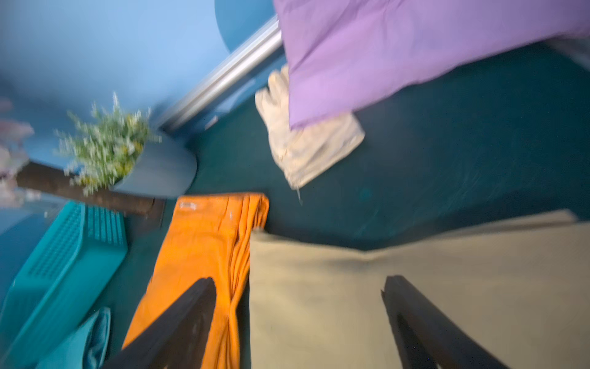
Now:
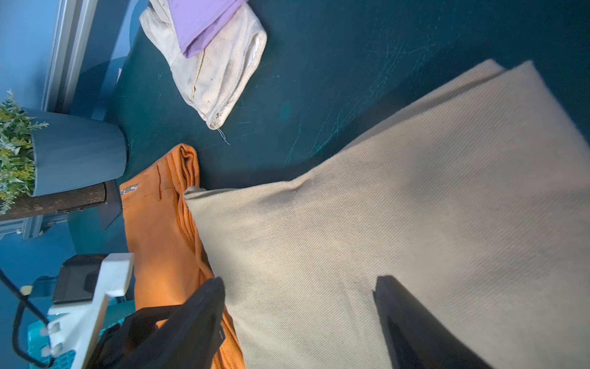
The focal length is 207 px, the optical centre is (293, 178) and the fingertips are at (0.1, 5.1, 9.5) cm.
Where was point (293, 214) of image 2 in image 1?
[366, 283]
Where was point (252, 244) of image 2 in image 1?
[313, 302]
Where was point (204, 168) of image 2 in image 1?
[271, 216]
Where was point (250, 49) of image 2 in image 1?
[348, 141]
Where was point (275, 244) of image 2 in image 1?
[341, 308]
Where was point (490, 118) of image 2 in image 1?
[567, 255]
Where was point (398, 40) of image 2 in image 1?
[476, 173]
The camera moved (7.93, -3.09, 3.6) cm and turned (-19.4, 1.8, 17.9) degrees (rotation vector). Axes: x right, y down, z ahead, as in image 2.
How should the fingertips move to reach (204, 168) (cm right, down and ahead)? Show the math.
In image 1: (271, 216)
Lens distortion: small
Without the rotation = (271, 216) rotated by (19.4, -1.8, -17.9) degrees = (266, 152)
Shift in x = 266 − 204 = 62 px
Pixels from centre = 266 − 293 = -27 px
Depth = (focal length × move right − pixels from centre × move ahead) ÷ shift = (207 × 7.93 − (-27) × 3.6) ÷ 62 = (1641.51 − (-97.2)) ÷ 62 = 1738.71 ÷ 62 = 28.0 cm
Right of the camera ≈ -12.2 cm
Down from the camera ≈ -1.2 cm
Offset = (right, down, depth) − fingertips = (-12.2, -1.2, 28.0) − (0.1, 5.1, 9.5) = (-12.3, -6.3, 18.5) cm
Is that point where the fingertips would close? no
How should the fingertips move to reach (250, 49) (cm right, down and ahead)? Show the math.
In image 1: (348, 141)
Lens distortion: small
Without the rotation = (348, 141) rotated by (19.4, -1.8, -17.9) degrees = (321, 45)
Shift in x = 321 − 250 = 71 px
Pixels from centre = 321 − 293 = 28 px
Depth = (focal length × move right − pixels from centre × move ahead) ÷ shift = (207 × 7.93 − 28 × 3.6) ÷ 71 = (1641.51 − 100.8) ÷ 71 = 1540.71 ÷ 71 = 21.7 cm
Right of the camera ≈ -4.5 cm
Down from the camera ≈ -12.6 cm
Offset = (right, down, depth) − fingertips = (-4.5, -12.6, 21.7) − (0.1, 5.1, 9.5) = (-4.6, -17.7, 12.2) cm
Is that point where the fingertips would close? no
